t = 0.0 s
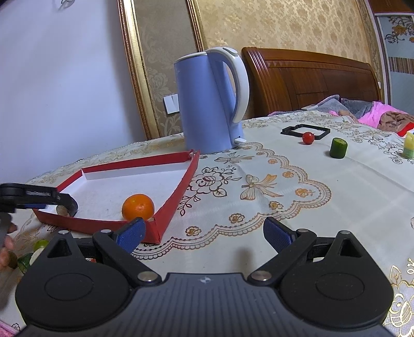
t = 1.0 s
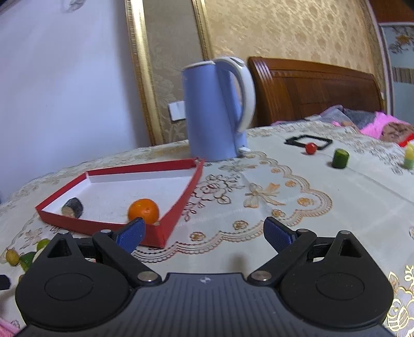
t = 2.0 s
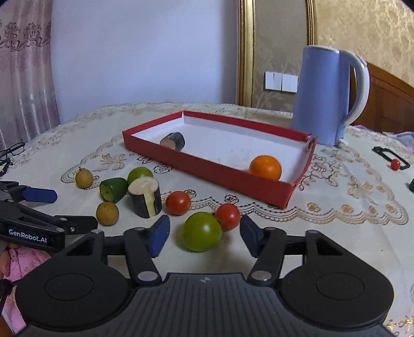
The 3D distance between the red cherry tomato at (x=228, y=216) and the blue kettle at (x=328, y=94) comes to 362mm.
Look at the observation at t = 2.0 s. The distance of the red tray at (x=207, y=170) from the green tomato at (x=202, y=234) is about 110mm.
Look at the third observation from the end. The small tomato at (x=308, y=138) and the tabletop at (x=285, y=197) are 209mm apart.
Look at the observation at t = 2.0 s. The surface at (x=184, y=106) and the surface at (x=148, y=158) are 414mm apart.
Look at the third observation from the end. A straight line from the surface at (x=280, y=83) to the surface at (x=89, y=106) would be 1082mm long.
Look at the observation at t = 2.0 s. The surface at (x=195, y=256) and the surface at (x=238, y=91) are 863mm apart.
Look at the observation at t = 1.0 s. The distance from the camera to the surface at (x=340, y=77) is 1170mm.
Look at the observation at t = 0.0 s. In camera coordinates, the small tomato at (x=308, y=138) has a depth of 370mm.
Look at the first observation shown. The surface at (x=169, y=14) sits 742mm from the camera.
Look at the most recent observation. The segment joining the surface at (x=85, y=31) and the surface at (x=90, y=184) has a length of 1189mm.
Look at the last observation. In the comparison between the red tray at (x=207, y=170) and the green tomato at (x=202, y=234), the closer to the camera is the green tomato.
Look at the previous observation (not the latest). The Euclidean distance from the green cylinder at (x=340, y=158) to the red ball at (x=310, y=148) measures 91mm.
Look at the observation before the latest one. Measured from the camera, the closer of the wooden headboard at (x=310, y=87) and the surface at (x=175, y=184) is the surface at (x=175, y=184).
